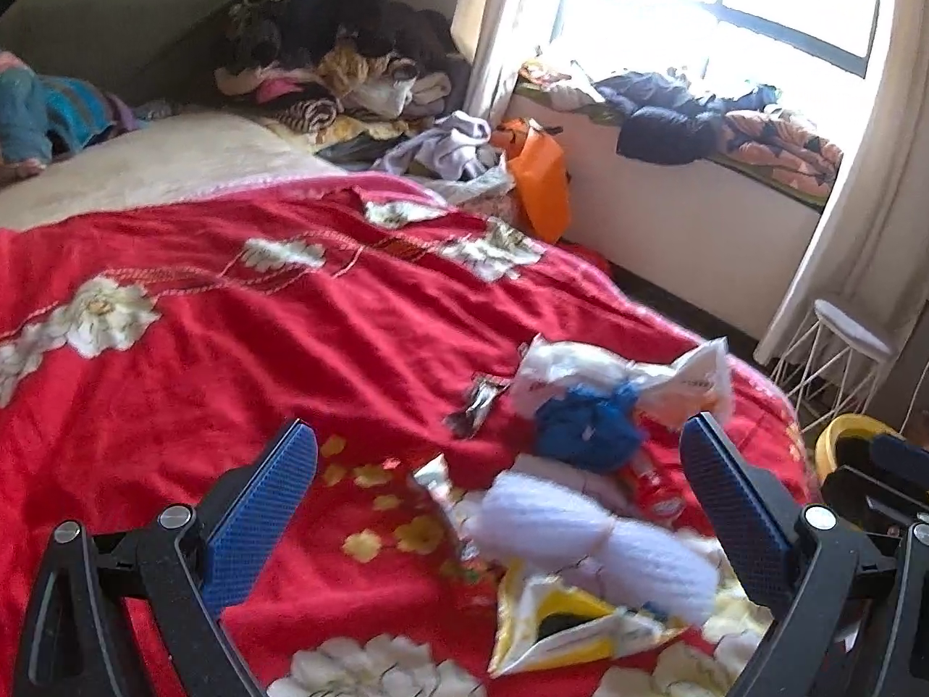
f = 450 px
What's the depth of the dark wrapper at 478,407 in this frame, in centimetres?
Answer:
Roughly 30.7cm from the viewpoint.
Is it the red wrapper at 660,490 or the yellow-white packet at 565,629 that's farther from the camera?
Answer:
I think the red wrapper.
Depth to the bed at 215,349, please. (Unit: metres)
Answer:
Close to 0.315m.
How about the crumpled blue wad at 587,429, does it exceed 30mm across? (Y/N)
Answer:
Y
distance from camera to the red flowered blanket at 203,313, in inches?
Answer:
About 13.8in.
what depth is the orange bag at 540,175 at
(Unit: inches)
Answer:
Around 61.9in.
